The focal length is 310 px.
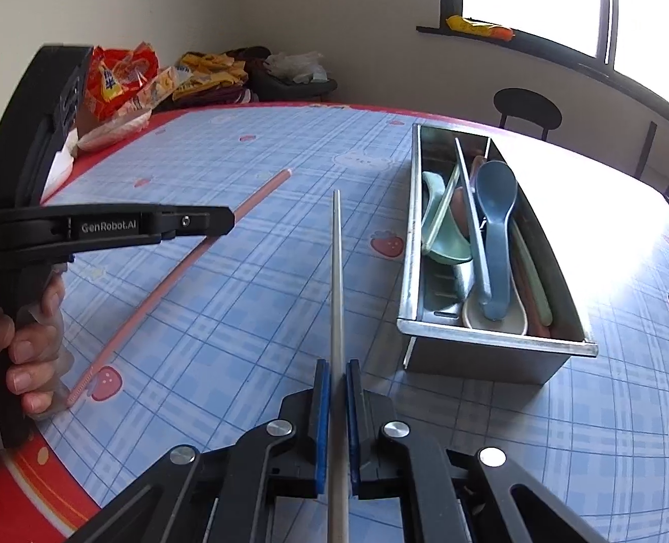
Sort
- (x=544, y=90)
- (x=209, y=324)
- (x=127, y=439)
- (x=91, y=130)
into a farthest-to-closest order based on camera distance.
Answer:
(x=544, y=90)
(x=91, y=130)
(x=209, y=324)
(x=127, y=439)

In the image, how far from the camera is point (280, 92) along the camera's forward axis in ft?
3.10

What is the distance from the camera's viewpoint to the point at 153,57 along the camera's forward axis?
1.947 ft

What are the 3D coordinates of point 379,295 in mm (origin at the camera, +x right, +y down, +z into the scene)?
(27, 14, 186)

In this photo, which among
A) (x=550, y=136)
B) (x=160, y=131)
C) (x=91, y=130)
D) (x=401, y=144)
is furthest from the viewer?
(x=550, y=136)

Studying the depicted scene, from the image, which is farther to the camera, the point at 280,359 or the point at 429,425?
the point at 280,359

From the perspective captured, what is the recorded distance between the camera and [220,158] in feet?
1.19

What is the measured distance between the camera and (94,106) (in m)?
0.54

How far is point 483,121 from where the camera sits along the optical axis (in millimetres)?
1030

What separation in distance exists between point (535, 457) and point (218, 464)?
0.446ft

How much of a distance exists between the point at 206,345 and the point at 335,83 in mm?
1170

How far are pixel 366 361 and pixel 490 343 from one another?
65 millimetres

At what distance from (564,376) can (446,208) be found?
134 mm

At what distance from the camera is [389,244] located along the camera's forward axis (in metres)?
0.22

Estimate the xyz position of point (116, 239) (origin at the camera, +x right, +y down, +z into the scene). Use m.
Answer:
(-0.091, -0.015, 0.108)

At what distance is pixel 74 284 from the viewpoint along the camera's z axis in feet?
0.67

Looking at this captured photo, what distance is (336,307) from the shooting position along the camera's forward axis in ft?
0.49

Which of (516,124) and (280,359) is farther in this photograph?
(516,124)

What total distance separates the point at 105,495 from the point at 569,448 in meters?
0.23

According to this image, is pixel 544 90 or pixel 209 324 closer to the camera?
pixel 209 324

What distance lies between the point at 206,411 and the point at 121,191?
1.105 ft

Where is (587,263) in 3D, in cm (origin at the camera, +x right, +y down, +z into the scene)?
(21.4, -1.0, 20.3)

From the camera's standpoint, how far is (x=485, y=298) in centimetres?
15.1
